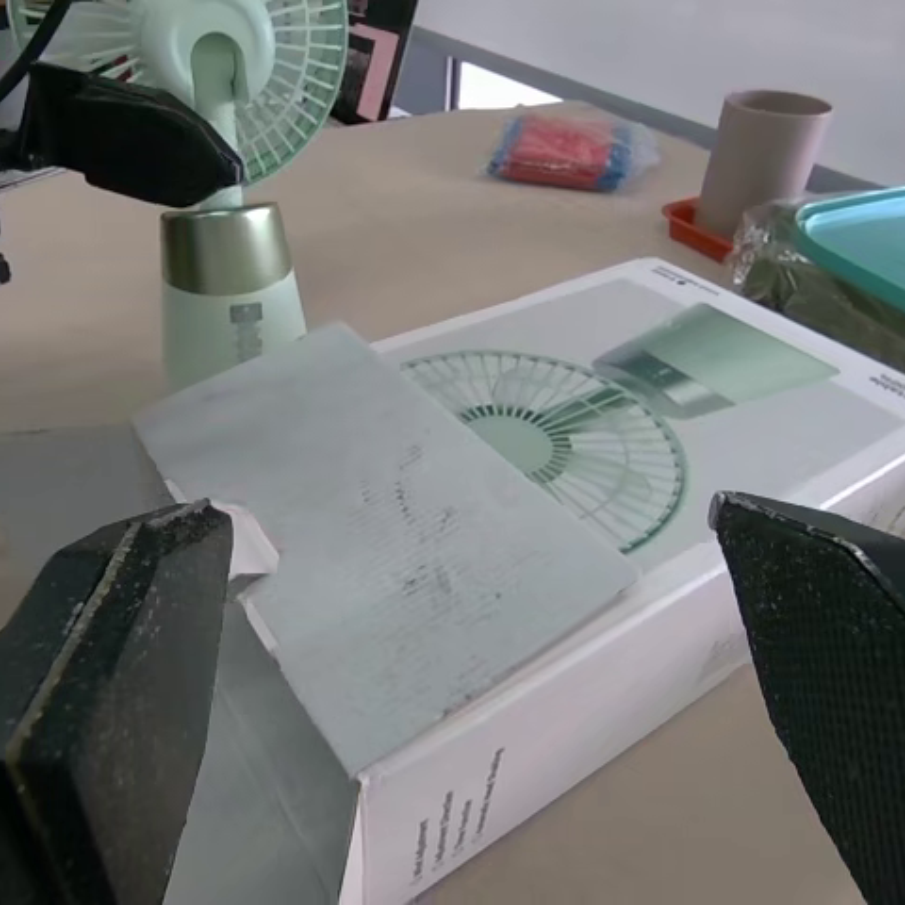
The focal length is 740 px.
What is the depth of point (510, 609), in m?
0.171
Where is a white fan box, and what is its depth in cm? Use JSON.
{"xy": [404, 715], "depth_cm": 15.2}
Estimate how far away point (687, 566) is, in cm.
19.2
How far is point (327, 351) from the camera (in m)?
0.263
